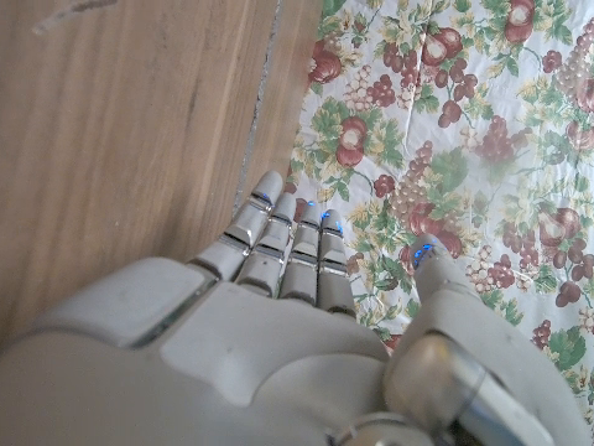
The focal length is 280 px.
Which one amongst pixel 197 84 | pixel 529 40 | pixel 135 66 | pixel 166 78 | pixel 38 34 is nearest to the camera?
pixel 38 34

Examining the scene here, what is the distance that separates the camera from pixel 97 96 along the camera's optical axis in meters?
0.119

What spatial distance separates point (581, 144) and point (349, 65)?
500mm

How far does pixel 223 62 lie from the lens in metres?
0.212

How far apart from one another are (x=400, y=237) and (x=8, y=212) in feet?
1.732

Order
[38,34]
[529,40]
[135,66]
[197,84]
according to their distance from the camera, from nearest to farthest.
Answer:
[38,34]
[135,66]
[197,84]
[529,40]

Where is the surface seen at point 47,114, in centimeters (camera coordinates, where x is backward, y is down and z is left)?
(-10.3, -3.2, 7.8)

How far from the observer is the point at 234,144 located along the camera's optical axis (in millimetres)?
261

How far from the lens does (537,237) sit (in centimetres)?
49.9

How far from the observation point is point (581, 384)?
0.479m

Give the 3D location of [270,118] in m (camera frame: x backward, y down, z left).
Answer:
(-0.361, -0.121, 0.030)

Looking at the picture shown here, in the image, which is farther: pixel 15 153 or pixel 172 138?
pixel 172 138

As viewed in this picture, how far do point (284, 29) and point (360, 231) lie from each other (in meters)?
0.336

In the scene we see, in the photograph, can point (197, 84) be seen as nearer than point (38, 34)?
No

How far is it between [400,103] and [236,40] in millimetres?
421

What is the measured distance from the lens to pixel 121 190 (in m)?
0.141

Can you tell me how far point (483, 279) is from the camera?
1.669 feet

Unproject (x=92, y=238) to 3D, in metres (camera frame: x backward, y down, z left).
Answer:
(-0.129, 0.006, 0.083)

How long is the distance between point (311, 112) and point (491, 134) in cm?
37.1

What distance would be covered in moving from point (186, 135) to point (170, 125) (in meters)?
0.017

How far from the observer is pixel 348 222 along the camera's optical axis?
0.547m

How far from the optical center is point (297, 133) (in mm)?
569

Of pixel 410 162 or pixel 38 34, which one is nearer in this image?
pixel 38 34
